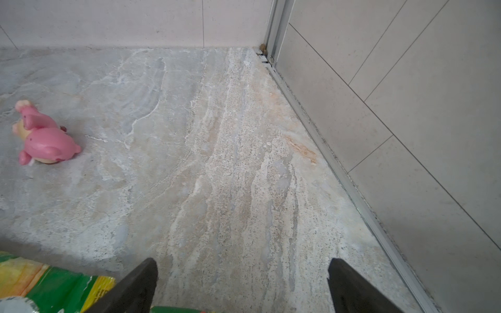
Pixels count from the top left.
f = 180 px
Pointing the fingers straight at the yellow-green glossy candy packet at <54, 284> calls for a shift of 13.8 cm left and 4.1 cm down.
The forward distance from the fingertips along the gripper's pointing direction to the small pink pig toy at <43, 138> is 9.4 cm.
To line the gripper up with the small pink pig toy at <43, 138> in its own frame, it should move 19.0 cm left and 3.5 cm up.
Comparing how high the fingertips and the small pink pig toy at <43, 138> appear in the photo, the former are lower.
